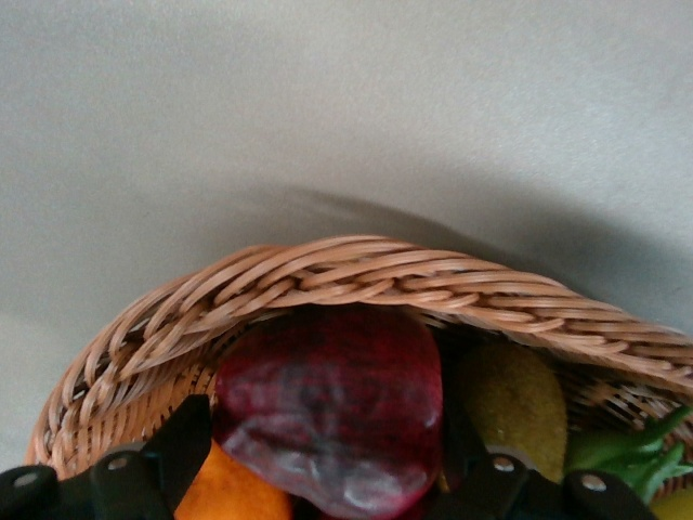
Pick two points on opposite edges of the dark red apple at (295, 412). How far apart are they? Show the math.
True span ~ 7.5 cm
Edges: (214, 412), (442, 412)
Span in pixels = 442 - 214 = 228 px
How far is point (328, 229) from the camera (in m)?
0.180
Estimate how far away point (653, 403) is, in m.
0.187
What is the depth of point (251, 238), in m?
0.182
